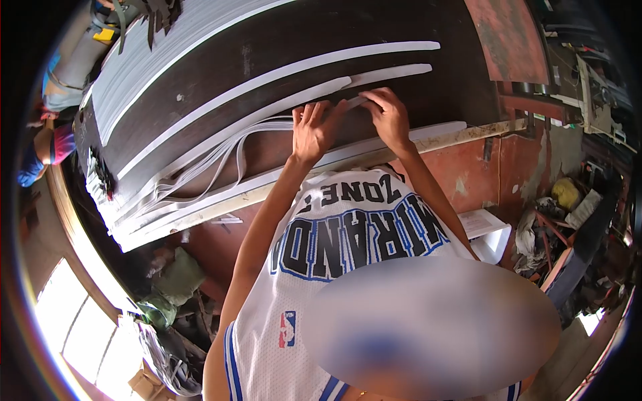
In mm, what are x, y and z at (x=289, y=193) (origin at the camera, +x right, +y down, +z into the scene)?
(-83, -15, 392)

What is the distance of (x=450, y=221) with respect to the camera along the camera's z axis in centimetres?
34.5

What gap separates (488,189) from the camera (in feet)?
4.698

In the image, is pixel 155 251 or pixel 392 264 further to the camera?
pixel 155 251

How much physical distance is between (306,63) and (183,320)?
2641 millimetres

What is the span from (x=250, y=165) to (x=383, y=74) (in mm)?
372

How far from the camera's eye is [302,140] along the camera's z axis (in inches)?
15.26

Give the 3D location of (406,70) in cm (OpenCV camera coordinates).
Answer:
(16.4, -29.2, 36.9)

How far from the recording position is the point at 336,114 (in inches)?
14.94

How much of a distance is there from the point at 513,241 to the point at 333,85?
266.8 centimetres

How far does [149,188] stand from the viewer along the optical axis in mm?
451

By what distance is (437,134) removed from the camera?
0.443 m

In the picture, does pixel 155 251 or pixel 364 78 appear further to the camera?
pixel 155 251

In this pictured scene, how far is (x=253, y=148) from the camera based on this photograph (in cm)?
44.5

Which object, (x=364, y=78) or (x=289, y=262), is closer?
(x=289, y=262)

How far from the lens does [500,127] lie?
0.428m

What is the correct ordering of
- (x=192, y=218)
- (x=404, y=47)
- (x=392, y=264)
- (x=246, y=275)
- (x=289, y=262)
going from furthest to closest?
(x=192, y=218)
(x=404, y=47)
(x=246, y=275)
(x=289, y=262)
(x=392, y=264)

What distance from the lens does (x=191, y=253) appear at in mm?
1587

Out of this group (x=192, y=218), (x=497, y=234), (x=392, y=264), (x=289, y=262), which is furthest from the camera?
(x=497, y=234)

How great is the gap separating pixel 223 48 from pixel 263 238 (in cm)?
44.3

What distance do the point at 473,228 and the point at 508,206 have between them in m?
0.842

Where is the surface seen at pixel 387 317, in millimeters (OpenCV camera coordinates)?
(53, 112, 172)

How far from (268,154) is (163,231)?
53.1cm
